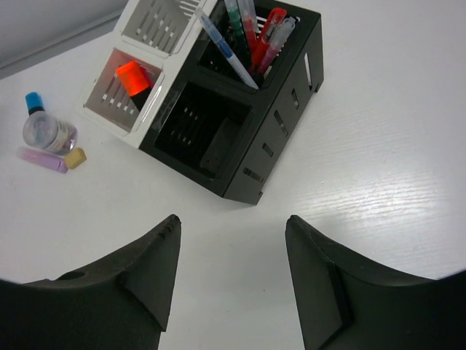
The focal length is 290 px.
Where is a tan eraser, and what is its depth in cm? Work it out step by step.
Position in the image: (76, 157)
Endpoints: (66, 164), (84, 151)
Size in pixels = √((84 - 66)² + (164 - 151)²) = 22 px
Real size ≈ 3.6 cm
Depth = focal length × real size / size in pixels = 290 × 3.6 / 22 = 47.5 cm
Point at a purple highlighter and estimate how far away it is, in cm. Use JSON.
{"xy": [47, 160], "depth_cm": 47.9}
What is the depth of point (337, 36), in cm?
37.8
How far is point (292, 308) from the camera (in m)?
0.34
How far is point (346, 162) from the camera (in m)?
0.35
